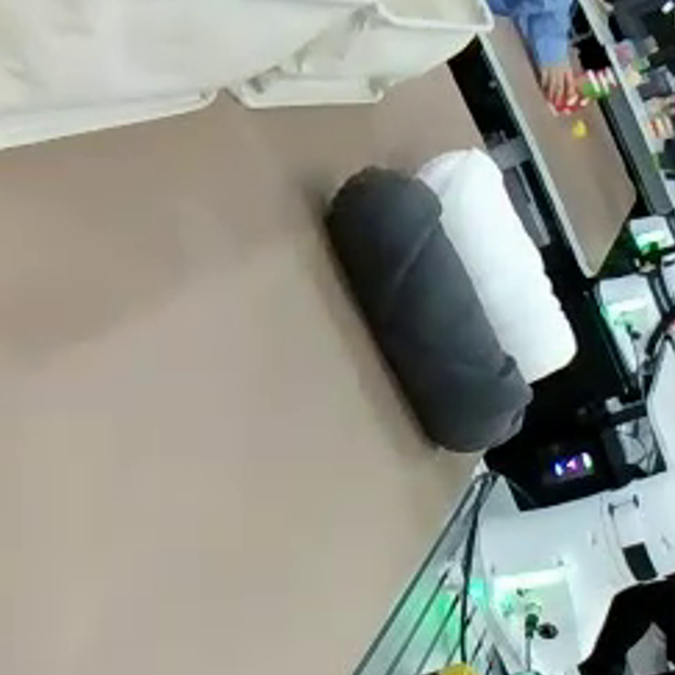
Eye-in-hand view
The object referred to as the dark grey towel at (468, 393) is roughly 8.2 inches long.
The width of the dark grey towel at (468, 393) is 3.0 inches.
From where the picture was taken, the dark grey towel at (468, 393) is about 27.3 inches away.
